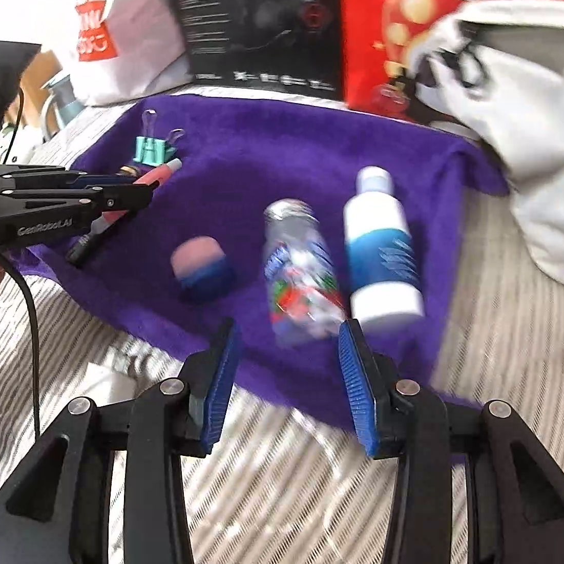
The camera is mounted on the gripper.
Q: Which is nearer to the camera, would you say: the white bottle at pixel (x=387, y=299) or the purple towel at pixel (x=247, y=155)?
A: the white bottle
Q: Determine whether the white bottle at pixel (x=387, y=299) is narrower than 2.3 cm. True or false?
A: false
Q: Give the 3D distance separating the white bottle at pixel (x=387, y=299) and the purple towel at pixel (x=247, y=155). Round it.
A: 18 cm
